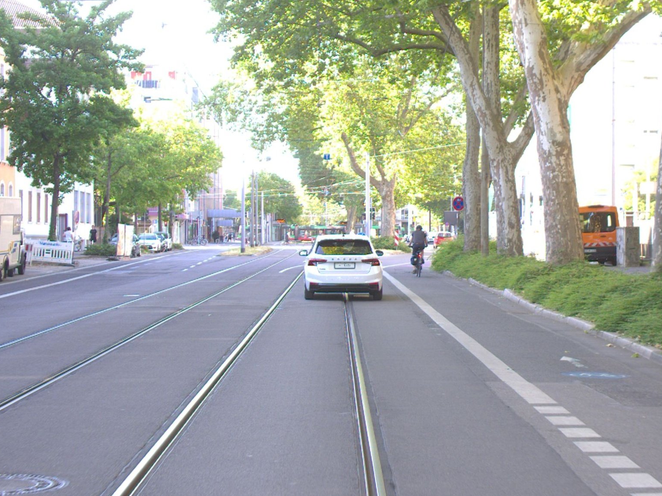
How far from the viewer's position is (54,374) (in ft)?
51.2

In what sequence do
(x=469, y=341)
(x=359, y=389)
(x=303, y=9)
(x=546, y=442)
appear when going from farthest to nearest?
(x=303, y=9), (x=469, y=341), (x=359, y=389), (x=546, y=442)

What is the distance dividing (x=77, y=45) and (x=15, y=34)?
3.26 m

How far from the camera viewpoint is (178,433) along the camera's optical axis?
1124cm

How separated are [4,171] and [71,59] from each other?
30.2 feet

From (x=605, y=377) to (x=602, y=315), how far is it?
7.96 m

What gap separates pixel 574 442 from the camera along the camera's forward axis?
422 inches

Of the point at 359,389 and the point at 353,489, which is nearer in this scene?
the point at 353,489

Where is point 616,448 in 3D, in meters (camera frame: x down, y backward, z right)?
(1.42, -10.47, 2.03)

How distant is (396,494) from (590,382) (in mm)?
7236

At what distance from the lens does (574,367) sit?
17.1 m

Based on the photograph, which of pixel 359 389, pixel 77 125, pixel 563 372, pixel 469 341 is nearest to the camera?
pixel 359 389

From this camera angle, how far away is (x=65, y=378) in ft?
49.9

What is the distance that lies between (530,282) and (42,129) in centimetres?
3847

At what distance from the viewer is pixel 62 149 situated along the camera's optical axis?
6806 cm

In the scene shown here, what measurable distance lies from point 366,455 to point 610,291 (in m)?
15.6

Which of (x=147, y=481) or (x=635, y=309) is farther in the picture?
(x=635, y=309)

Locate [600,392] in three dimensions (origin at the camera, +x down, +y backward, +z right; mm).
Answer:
(1395, -14277, 2603)

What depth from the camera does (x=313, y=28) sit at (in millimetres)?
60675

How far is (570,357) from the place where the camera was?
18.5 m

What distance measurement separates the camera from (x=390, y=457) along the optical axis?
10.0 meters

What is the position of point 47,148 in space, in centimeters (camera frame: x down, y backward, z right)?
(-468, -7032, -1341)

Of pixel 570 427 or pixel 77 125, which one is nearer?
pixel 570 427
